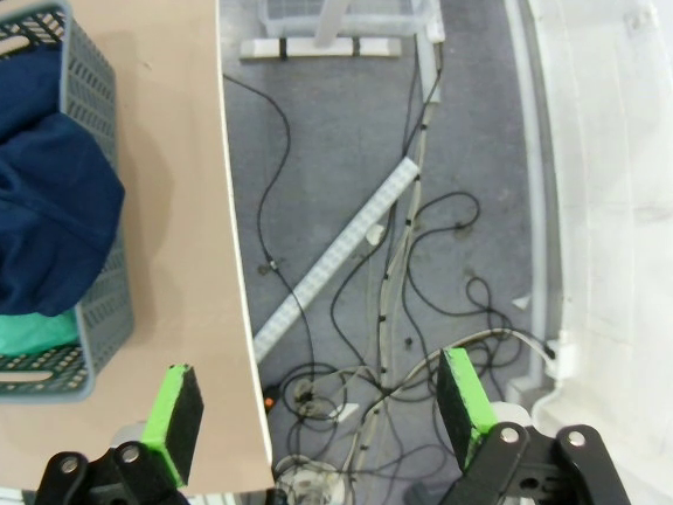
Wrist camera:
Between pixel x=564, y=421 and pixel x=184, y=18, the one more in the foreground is pixel x=184, y=18.
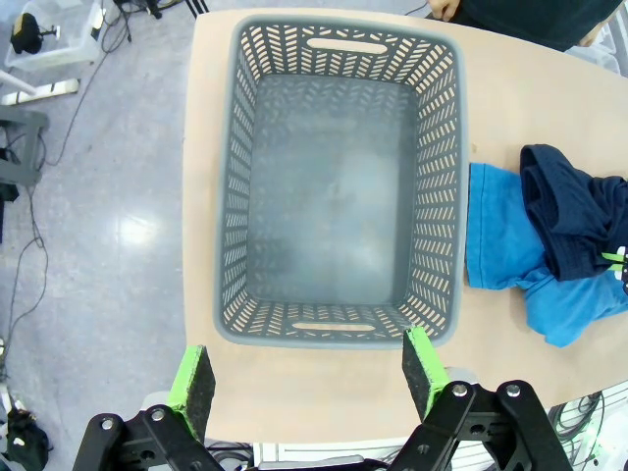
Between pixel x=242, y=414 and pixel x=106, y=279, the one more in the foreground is pixel x=242, y=414.
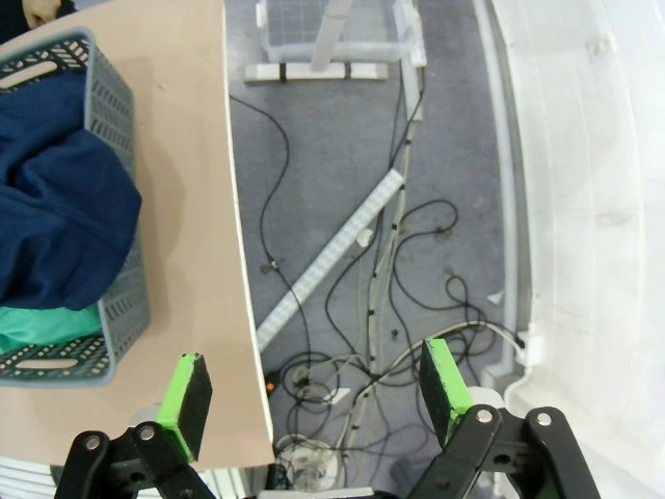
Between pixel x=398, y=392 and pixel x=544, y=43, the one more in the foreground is pixel x=544, y=43.
